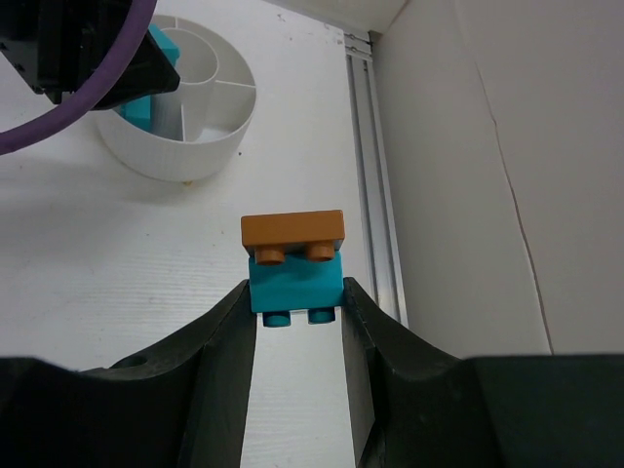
<question>Tell me how far into the scene the orange brick @ [292, 230] sits, measured from the camera. Roughly is fine.</question>
<answer>Around 12 cm.</answer>
<question>Where along the depth axis is the teal brick @ [296, 281], counting from the camera? Roughly is fine.</question>
<answer>Close to 13 cm.</answer>
<question>For the white wall @ [507, 146] and the metal rail @ [369, 166], which is farther from the camera?</question>
<answer>The metal rail is farther.</answer>
<question>How far does the dish @ [195, 122] lie from the point of view of this shot? Roughly is fine.</question>
<answer>Around 37 cm.</answer>
<question>Say the depth of the surface at [201, 421]. Roughly is fine.</question>
<answer>Roughly 7 cm from the viewpoint.</answer>
<question>From the surface at [259, 428], how far is the white wall @ [507, 146]? Roughly is fine.</question>
<answer>Looks like 39 cm.</answer>
<question>Depth of the surface at [259, 428] from the viewer? Roughly is fine.</question>
<answer>About 36 cm from the camera.</answer>
